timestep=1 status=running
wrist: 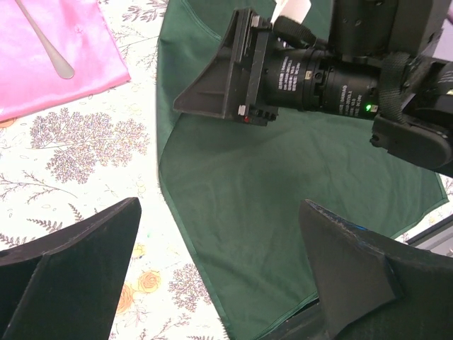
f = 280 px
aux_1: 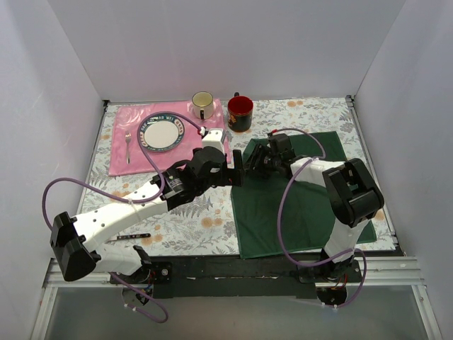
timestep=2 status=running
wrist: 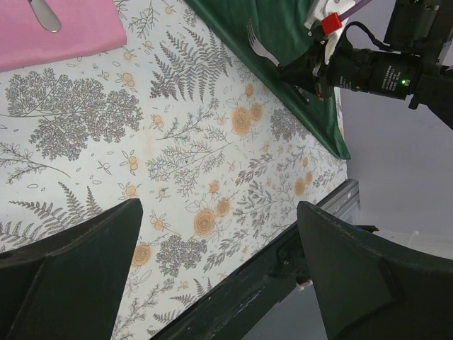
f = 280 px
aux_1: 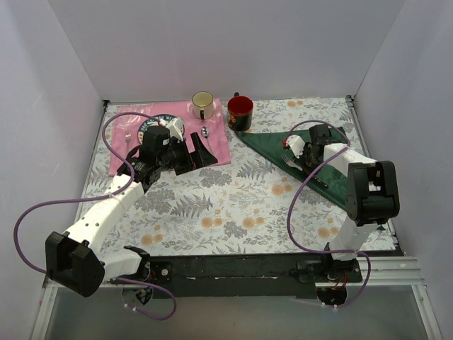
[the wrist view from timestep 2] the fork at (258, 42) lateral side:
right
